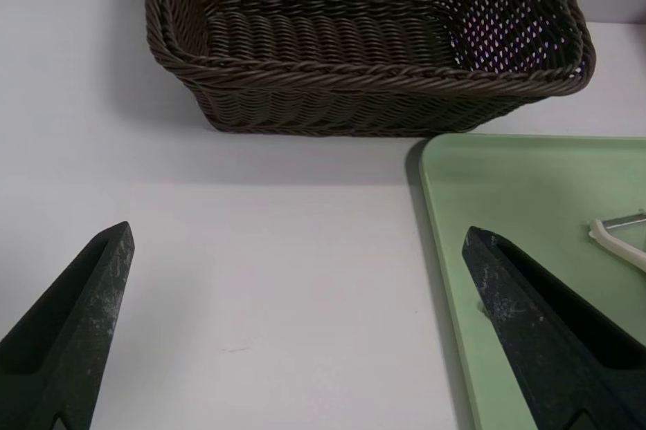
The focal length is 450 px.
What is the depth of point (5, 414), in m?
0.066
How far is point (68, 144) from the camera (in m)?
0.350
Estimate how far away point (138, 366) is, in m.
0.284
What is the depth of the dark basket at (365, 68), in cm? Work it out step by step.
True span: about 27.7 cm
Edge pixels: (165, 68), (593, 68)
Span in pixels = 593 - 165 = 428 px
Distance from the camera = focal length * true span / span in pixels = 450 * 27.7 / 428 = 29.1 cm
